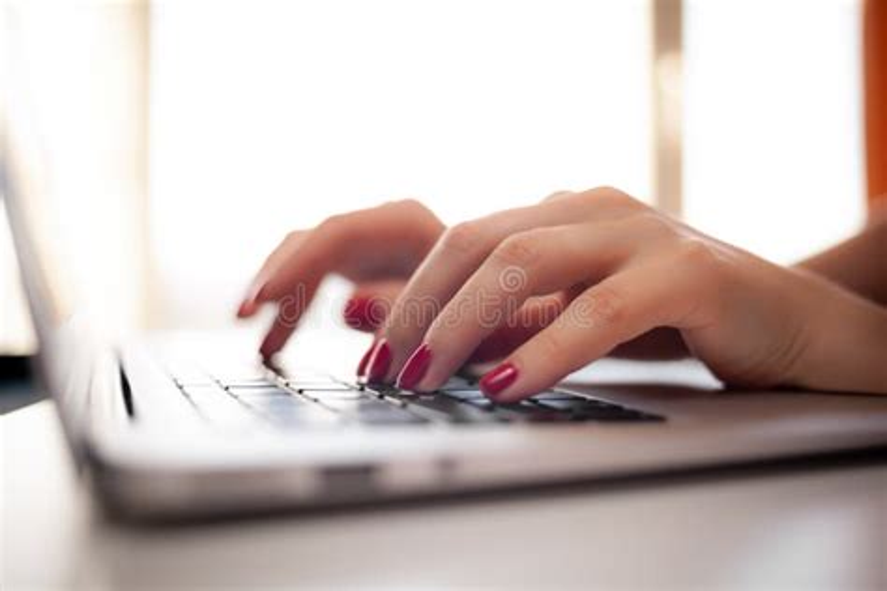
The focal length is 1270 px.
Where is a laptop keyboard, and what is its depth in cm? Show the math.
Pixel: (377, 403)
Edge pixels: (178, 388), (661, 418)
Apparent span = √((661 - 178)² + (418 - 388)²) = 484 px
Physical span ≈ 10.8 cm
Distance = focal length × physical span / apparent span = 1270 × 10.8 / 484 = 28.3 cm
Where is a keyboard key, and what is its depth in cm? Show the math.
Pixel: (373, 412)
Edge pixels: (322, 403), (423, 419)
Apparent span = √((423 - 322)² + (419 - 403)²) = 102 px
Physical span ≈ 2.2 cm
Distance = focal length × physical span / apparent span = 1270 × 2.2 / 102 = 27.4 cm
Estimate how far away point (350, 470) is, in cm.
22.5
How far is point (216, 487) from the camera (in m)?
0.219
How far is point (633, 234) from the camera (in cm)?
33.3
